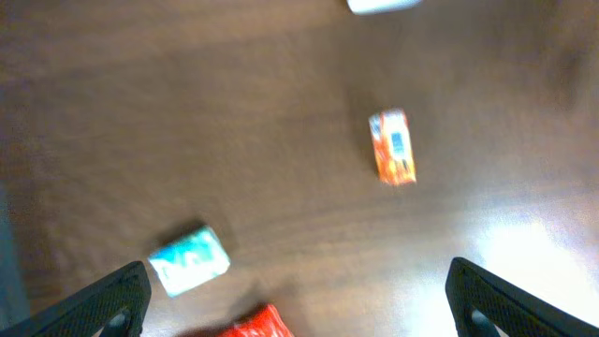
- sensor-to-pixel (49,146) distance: 36.6 cm.
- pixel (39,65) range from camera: 36.3 cm.
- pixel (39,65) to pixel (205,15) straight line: 20.9 cm.
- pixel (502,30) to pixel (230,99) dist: 34.4 cm.
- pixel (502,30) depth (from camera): 37.0 cm.
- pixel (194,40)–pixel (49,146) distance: 21.9 cm.
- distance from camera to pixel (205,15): 36.4 cm.
